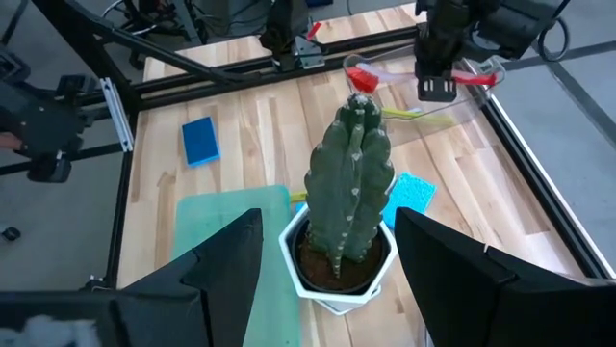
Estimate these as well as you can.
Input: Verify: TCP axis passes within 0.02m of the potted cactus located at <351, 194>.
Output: No.
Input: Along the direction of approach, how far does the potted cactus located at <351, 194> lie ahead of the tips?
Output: ~106mm.
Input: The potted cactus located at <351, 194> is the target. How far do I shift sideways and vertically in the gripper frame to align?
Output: Right 21mm and down 38mm.
